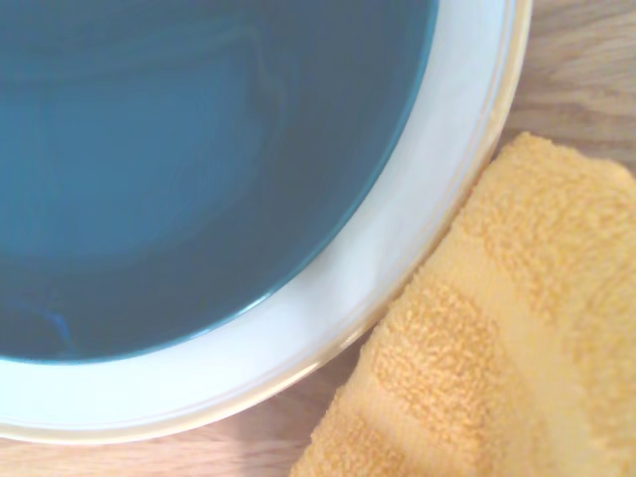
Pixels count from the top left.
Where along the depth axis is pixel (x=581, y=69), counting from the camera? 16 cm
